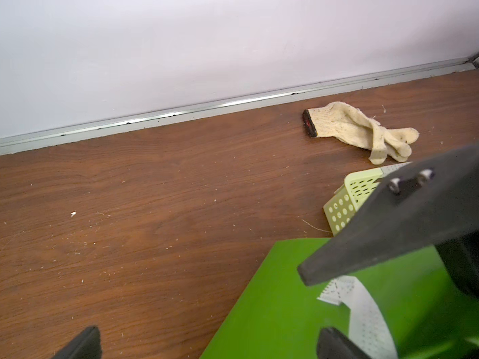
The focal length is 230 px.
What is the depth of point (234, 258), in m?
0.367
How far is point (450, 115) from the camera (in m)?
0.503
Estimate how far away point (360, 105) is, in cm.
49.6
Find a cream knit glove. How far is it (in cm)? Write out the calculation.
Pixel: (362, 131)
Opposite edges: (303, 112), (411, 153)
Span in the image = sqrt((411 - 303)**2 + (153 - 112)**2) = 116 px
Real span ~ 21.7 cm
Depth = focal length * real span / span in the image = 230 * 21.7 / 116 = 43.0 cm
